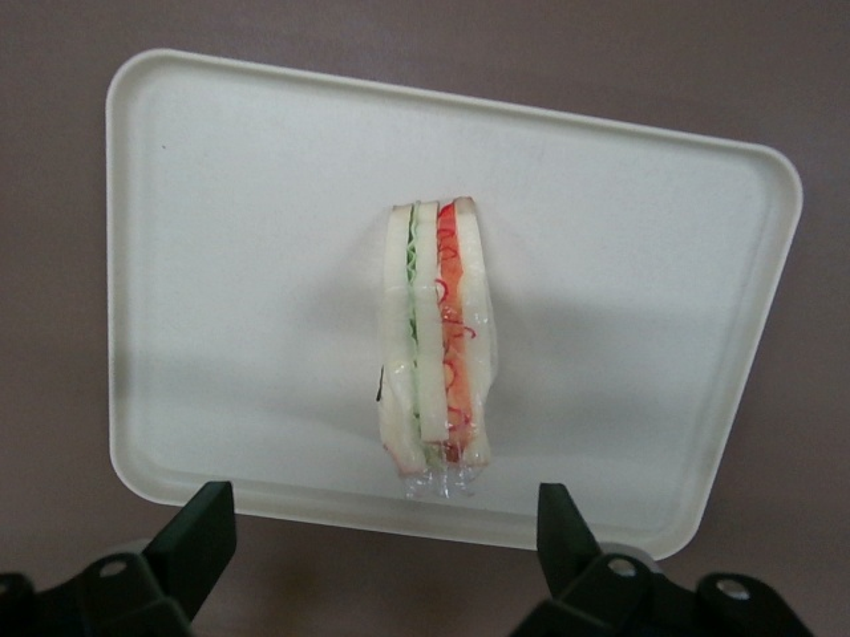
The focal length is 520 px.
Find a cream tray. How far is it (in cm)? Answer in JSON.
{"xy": [239, 267], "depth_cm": 29.8}
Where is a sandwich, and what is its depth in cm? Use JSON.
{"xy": [437, 339], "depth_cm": 23.1}
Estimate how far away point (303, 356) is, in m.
0.312
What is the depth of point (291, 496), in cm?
33.7
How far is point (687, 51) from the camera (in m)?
0.269
